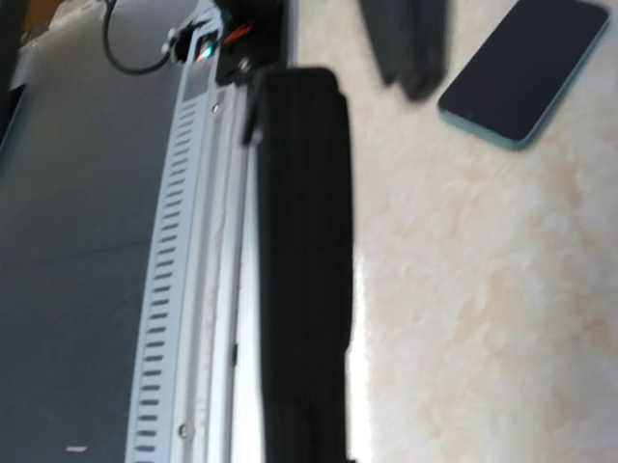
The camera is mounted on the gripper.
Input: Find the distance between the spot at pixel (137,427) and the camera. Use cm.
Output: 32.7
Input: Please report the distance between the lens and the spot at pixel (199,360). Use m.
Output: 0.331
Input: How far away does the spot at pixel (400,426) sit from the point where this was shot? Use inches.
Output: 10.3
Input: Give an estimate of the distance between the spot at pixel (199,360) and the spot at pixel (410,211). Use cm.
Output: 17.6
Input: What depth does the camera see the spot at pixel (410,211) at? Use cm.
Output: 31.8
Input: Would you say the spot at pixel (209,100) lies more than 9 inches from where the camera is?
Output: yes
